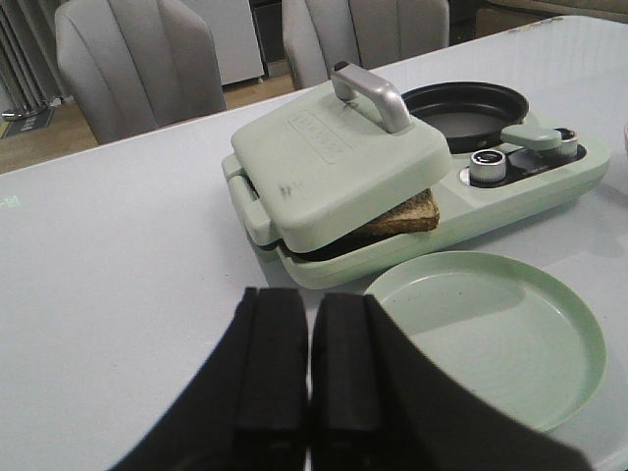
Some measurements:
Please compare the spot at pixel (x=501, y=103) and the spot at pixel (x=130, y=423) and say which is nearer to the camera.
the spot at pixel (x=130, y=423)
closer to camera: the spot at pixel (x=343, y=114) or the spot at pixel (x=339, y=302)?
the spot at pixel (x=339, y=302)
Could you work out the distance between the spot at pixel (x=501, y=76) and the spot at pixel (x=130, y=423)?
30.4 in
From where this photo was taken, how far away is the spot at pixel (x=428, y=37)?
53.6 in
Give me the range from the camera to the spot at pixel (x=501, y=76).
33.1 in
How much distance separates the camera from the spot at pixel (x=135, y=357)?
17.0 in
